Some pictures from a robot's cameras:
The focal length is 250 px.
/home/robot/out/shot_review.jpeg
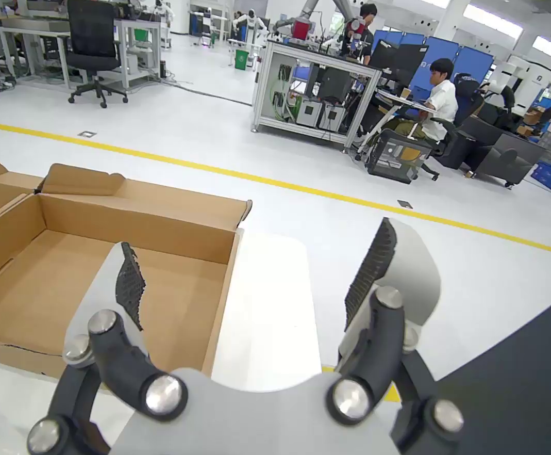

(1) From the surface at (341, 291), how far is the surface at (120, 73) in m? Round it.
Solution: 3.7
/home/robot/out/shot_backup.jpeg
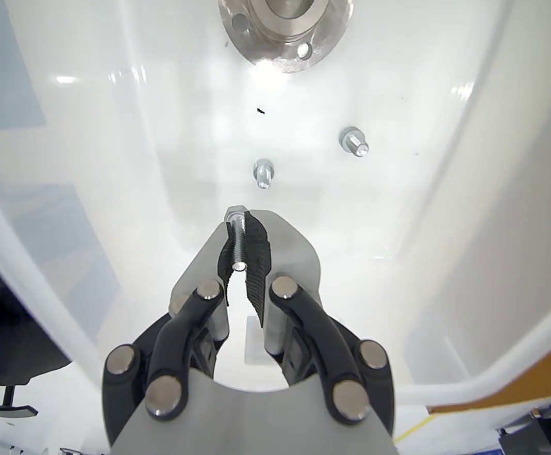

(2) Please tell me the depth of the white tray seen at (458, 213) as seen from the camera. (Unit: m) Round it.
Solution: 0.2
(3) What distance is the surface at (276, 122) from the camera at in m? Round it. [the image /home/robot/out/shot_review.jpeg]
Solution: 2.9
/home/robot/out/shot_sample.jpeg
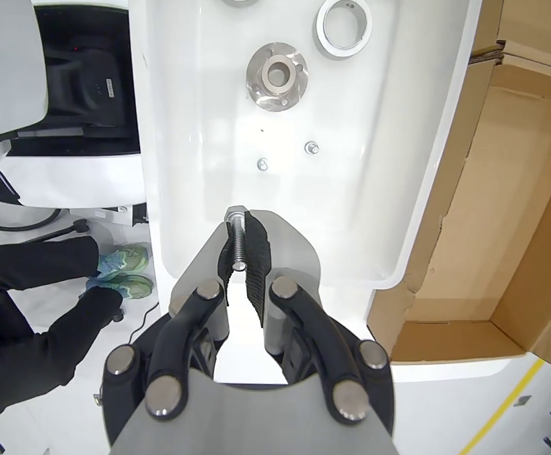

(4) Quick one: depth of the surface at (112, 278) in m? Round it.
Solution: 1.0
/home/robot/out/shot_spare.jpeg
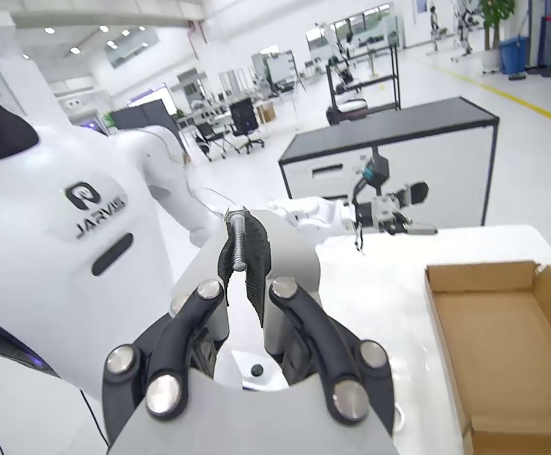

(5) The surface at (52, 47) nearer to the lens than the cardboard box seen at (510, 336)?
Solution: no
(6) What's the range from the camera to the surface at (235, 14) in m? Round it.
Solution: 5.0
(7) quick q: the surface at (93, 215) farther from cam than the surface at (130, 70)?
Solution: no
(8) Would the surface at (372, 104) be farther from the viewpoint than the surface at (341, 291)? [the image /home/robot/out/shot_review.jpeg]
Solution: yes
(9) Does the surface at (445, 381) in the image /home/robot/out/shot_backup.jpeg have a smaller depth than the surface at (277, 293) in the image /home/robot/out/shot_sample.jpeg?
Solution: no
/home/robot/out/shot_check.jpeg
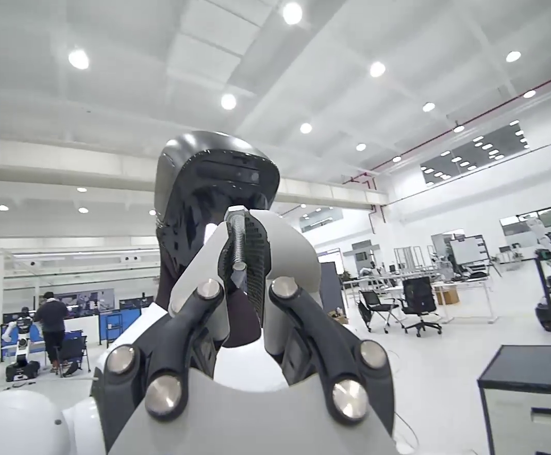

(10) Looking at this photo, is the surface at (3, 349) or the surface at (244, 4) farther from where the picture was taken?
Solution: surface at (3, 349)
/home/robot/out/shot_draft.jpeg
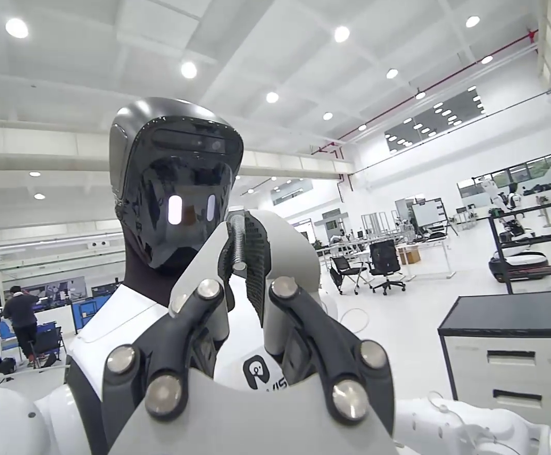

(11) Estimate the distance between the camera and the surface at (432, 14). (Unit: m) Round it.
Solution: 3.2
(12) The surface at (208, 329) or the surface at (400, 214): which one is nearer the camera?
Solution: surface at (208, 329)
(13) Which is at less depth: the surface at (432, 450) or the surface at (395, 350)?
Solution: surface at (432, 450)
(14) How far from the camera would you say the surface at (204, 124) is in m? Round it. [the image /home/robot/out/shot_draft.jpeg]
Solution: 0.3
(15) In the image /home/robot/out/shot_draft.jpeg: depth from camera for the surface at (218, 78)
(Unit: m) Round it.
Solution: 3.5
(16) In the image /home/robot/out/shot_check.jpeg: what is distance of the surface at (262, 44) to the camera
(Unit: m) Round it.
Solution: 2.9
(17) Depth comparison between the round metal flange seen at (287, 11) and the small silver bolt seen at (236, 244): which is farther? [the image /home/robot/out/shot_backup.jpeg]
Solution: small silver bolt
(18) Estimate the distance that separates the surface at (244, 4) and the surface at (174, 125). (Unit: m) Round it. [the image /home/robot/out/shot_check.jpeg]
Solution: 1.9
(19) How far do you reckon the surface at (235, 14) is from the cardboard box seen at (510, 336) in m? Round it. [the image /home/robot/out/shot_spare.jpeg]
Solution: 6.6
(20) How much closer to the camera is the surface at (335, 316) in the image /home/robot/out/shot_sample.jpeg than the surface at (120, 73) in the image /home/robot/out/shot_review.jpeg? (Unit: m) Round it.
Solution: 2.6
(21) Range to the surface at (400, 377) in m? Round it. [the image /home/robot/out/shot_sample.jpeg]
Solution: 0.4
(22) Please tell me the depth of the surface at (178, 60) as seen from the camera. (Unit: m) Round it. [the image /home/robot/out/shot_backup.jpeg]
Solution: 0.1
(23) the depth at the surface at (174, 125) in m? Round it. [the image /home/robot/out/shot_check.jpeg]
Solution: 3.7
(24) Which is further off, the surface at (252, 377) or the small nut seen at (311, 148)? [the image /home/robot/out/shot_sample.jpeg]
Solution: surface at (252, 377)
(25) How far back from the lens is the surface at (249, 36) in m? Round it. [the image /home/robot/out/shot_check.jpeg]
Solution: 2.7
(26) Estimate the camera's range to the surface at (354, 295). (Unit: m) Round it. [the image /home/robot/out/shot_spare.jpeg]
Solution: 0.6
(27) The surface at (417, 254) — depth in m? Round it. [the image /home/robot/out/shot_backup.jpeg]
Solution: 0.2
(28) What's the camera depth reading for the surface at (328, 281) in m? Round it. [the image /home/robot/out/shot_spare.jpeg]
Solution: 0.7
